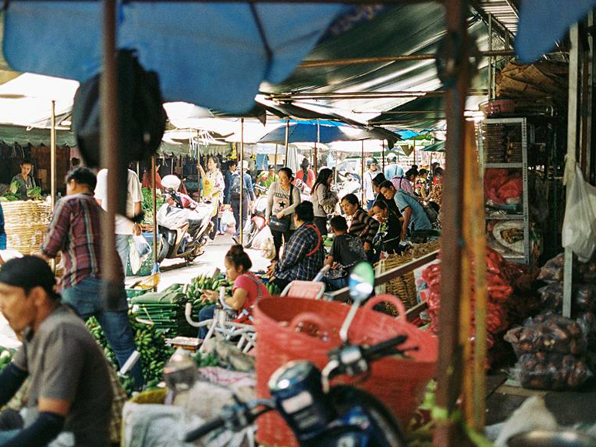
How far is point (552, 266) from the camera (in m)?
5.457
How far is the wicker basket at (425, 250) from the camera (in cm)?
835.2
